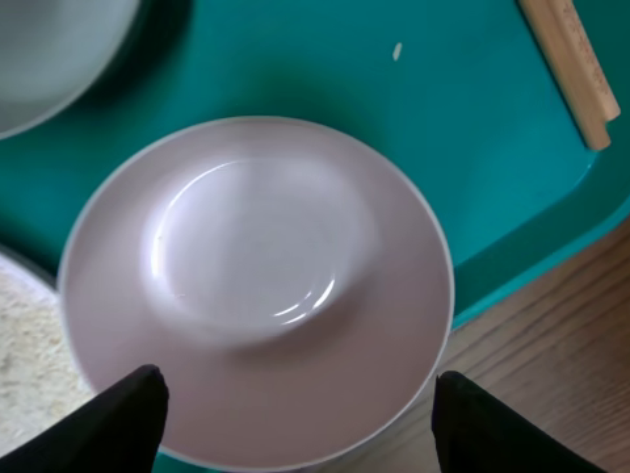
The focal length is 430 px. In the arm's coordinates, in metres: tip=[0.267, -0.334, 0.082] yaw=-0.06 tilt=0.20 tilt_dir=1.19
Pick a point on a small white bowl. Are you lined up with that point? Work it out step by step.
Small white bowl: at (255, 273)
Going straight down, the gripper lands at: (287, 272)
Gap right in the picture ≈ -0.013 m
Gap up in the picture ≈ -0.001 m
Picture right, in the arm's axes = (cos(yaw), sin(yaw)) = (cos(-0.06), sin(-0.06)) = (0.998, -0.060)
Picture up, in the arm's axes = (-sin(yaw), cos(yaw)) = (0.060, 0.998)
Move = gap right × picture right + gap up × picture up = -0.013 × (0.998, -0.060) + (-0.001) × (0.060, 0.998) = (-0.013, 0.000) m
Goal = tip + move = (0.267, -0.334) + (-0.013, 0.000) = (0.254, -0.334) m
Distance to move = √((-0.013)² + 0.000²) = 0.013 m
Lined up (within 0.02 m)? 0.013 < 0.02, so yes
